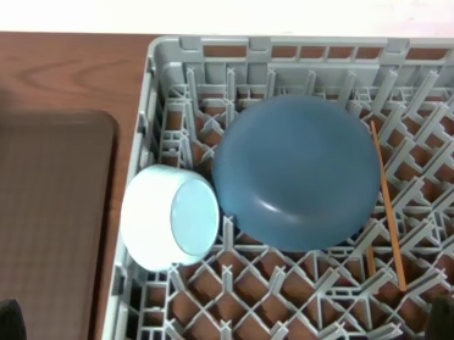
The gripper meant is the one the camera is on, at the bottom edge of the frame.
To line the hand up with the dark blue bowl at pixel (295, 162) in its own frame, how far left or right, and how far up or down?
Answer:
right 7.4 cm; down 8.5 cm
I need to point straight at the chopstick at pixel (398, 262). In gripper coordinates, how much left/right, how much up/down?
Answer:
right 20.0 cm; down 20.1 cm
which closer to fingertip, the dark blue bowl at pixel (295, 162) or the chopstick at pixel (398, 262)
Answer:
dark blue bowl
